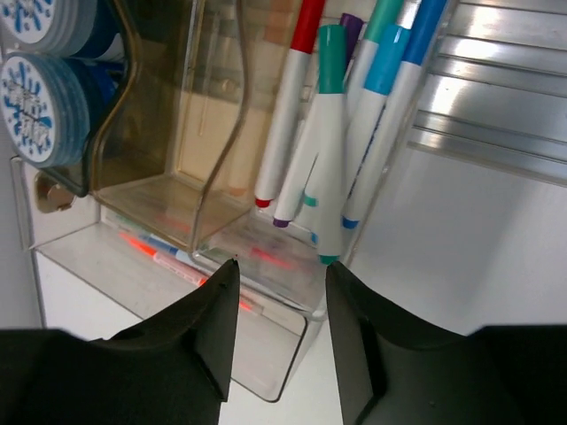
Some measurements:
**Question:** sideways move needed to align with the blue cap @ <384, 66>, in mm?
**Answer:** Right 49 millimeters

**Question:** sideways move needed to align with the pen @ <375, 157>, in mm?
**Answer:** Right 47 millimeters

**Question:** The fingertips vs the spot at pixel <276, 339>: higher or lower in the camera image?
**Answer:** Higher

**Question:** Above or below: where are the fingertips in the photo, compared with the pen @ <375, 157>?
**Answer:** Below

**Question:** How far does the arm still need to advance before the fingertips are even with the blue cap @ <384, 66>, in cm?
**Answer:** 8.0 centimeters

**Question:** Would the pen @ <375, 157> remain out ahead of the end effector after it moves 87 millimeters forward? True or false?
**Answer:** False

